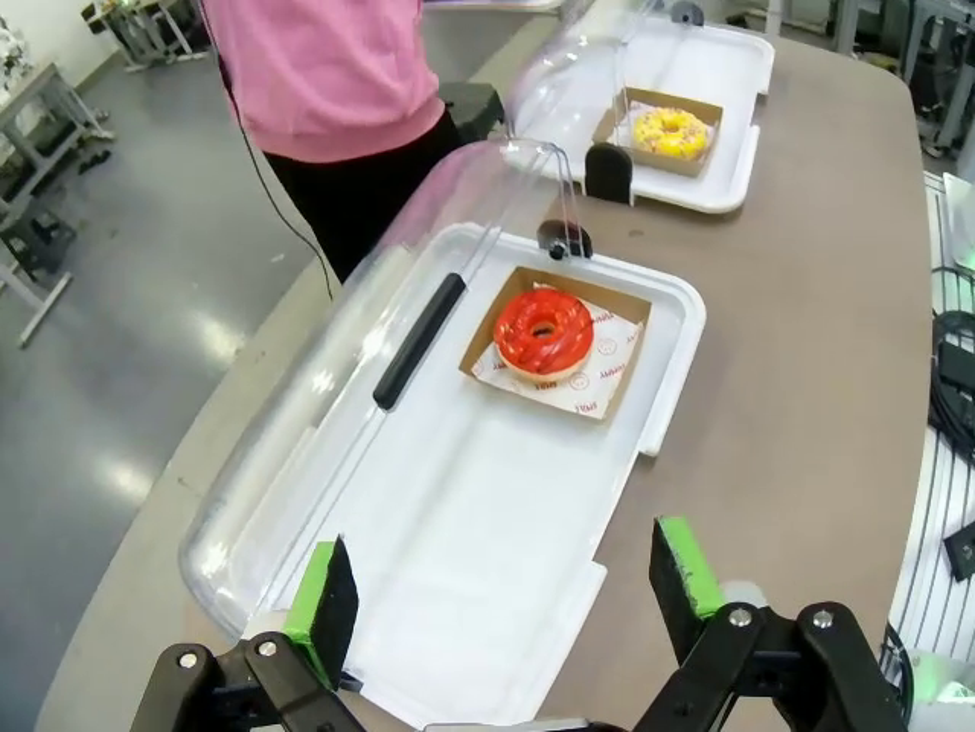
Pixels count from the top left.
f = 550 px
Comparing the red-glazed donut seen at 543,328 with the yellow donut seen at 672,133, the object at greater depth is the yellow donut.
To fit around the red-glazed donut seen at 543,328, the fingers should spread 9.0 cm.
